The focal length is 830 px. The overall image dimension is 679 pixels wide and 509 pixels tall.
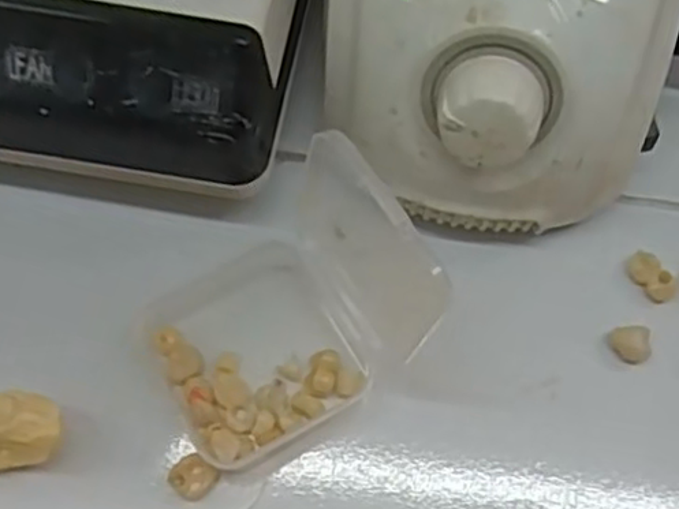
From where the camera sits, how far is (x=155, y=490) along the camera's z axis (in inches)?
9.54

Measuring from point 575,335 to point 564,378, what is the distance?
0.049 ft

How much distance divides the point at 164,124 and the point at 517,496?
146mm

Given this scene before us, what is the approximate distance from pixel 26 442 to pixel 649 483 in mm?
180

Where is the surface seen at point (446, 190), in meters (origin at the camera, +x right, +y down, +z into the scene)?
(0.032, -0.019, 0.248)

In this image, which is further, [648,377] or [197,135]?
[648,377]

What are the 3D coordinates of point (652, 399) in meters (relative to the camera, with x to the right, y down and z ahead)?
(0.097, 0.045, 0.250)

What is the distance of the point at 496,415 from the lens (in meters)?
0.249

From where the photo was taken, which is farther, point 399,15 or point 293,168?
point 293,168

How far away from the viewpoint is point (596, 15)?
8.61 inches

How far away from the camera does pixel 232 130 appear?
0.227 m

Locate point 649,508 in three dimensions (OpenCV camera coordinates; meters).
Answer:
(0.092, 0.075, 0.236)

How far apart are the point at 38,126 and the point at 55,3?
34 mm

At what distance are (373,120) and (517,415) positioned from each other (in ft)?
0.324

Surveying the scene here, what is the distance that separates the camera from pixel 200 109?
22.6 centimetres

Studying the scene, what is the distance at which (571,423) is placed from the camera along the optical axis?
0.814 ft

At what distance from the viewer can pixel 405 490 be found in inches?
9.45

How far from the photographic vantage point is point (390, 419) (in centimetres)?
24.6

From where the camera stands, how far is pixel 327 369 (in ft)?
0.814
